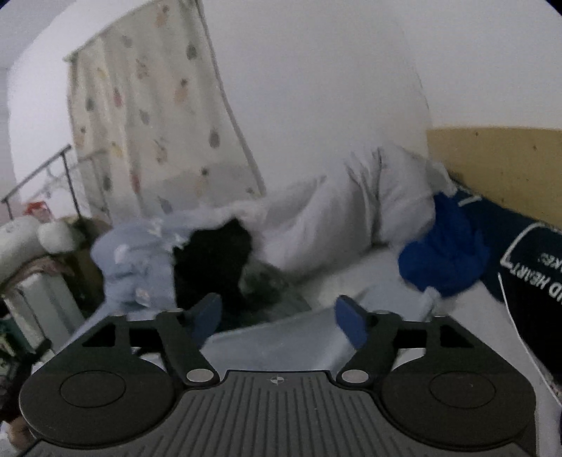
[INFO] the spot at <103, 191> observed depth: 55.9 inches
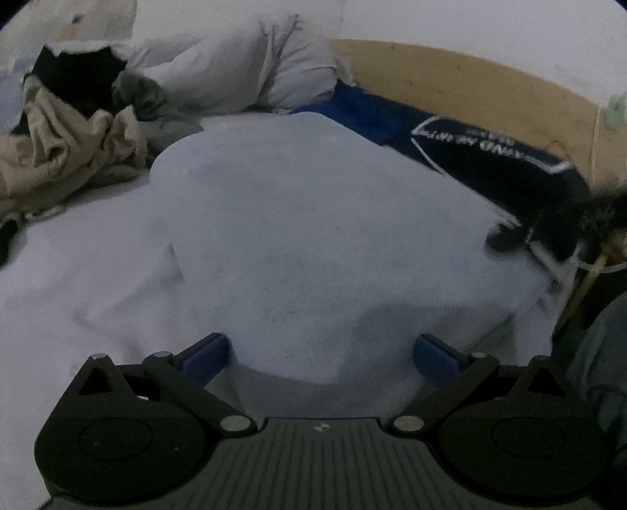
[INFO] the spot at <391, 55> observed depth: 40.0 inches
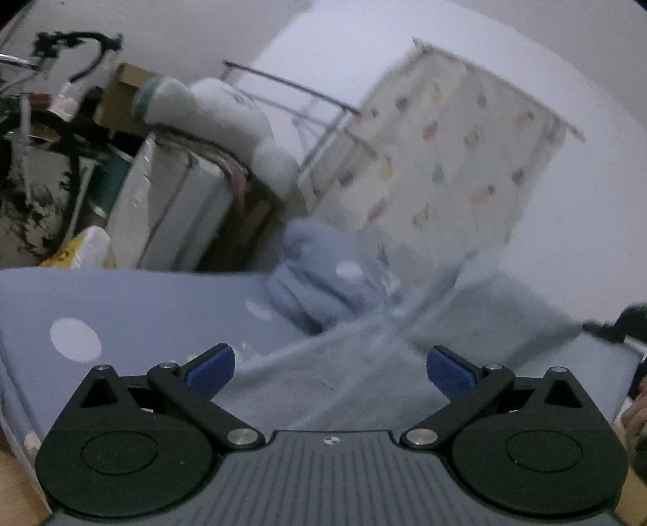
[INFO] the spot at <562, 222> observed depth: 48.8 inches
